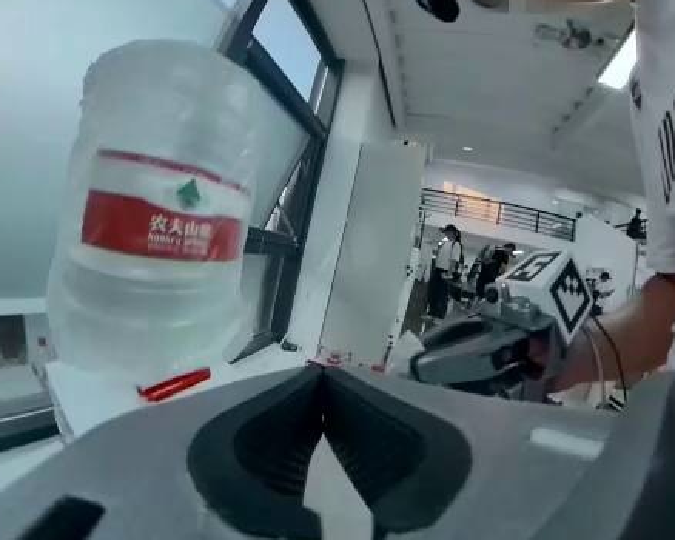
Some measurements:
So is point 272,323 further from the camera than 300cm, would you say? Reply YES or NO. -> NO
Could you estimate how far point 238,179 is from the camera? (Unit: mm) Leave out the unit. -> 265
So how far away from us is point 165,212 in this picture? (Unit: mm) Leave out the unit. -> 196
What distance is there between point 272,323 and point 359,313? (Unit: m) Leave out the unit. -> 0.655
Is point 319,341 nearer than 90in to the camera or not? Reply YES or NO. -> YES
